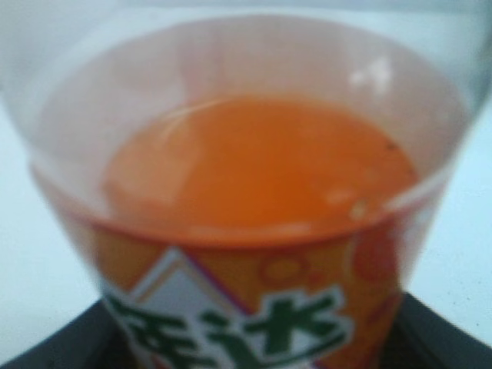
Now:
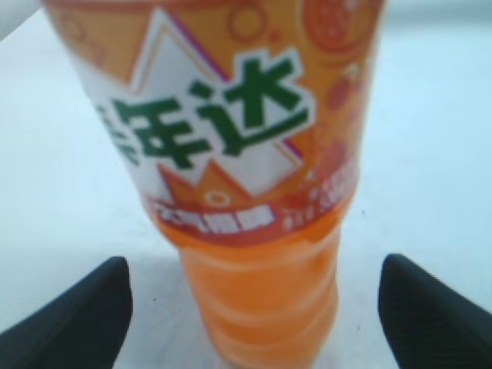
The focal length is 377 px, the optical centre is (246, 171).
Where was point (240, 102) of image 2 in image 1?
[262, 333]
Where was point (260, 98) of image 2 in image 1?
[288, 331]
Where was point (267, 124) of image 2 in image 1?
[293, 351]
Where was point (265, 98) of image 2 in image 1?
[295, 330]
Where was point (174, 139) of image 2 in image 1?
[175, 349]
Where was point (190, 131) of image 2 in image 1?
[195, 348]
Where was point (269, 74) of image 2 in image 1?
[303, 311]
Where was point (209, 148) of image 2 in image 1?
[216, 365]
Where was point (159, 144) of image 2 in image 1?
[156, 345]
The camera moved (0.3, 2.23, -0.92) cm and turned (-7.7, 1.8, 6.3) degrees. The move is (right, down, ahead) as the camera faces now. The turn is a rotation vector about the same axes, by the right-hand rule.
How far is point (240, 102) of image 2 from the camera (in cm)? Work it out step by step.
Match in image 1: (262, 333)
Lens distortion: small
With the camera's turn undone = (262, 333) rotated by (7.7, -1.8, -6.3) degrees = (264, 274)
Shift in y = 274 − 102 = 172 px
Pixels from centre = 274 − 171 = 103 px
Depth = (focal length × move down − pixels from centre × move ahead) ÷ shift = (377 × 2.23 − 103 × (-0.92)) ÷ 172 = (840.71 − (-94.76)) ÷ 172 = 935.47 ÷ 172 = 5.4 cm
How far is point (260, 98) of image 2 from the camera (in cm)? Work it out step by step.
Match in image 1: (288, 331)
Lens distortion: small
With the camera's turn undone = (288, 331) rotated by (7.7, -1.8, -6.3) degrees = (288, 269)
Shift in y = 269 − 98 = 171 px
Pixels from centre = 269 − 171 = 98 px
Depth = (focal length × move down − pixels from centre × move ahead) ÷ shift = (377 × 2.23 − 98 × (-0.92)) ÷ 171 = (840.71 − (-90.16)) ÷ 171 = 930.87 ÷ 171 = 5.4 cm
